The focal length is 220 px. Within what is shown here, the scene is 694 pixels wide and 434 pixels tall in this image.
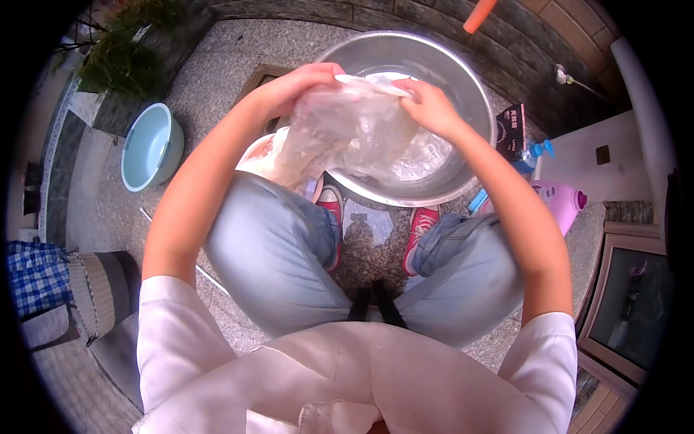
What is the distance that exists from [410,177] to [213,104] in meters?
0.81

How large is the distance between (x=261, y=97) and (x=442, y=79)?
2.011 ft

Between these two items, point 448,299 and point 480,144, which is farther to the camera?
point 448,299

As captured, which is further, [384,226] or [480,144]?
[384,226]

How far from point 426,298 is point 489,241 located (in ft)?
0.49

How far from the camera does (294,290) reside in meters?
0.30

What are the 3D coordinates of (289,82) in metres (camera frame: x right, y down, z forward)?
(-0.064, -0.166, 0.217)

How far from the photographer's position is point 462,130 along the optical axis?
25.0cm

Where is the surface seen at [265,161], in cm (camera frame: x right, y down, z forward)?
(-19.8, -16.0, 52.6)

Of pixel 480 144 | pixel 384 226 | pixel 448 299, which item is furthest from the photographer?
pixel 384 226

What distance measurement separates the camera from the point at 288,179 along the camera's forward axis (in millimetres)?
514

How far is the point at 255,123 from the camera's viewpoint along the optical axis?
231 millimetres

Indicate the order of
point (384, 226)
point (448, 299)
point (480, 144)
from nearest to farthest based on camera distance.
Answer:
point (480, 144), point (448, 299), point (384, 226)

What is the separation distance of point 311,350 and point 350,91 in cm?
32.3

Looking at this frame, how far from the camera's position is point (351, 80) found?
260 mm

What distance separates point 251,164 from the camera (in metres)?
0.53

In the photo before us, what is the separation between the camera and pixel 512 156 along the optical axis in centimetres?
46.7

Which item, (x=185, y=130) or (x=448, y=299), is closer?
(x=448, y=299)

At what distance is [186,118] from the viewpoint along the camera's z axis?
0.70m

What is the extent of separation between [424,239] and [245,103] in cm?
49.5

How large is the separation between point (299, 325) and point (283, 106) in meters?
0.32

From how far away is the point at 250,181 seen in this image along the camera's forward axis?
10.79 inches

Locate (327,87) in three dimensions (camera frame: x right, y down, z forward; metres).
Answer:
(-0.020, -0.174, 0.244)
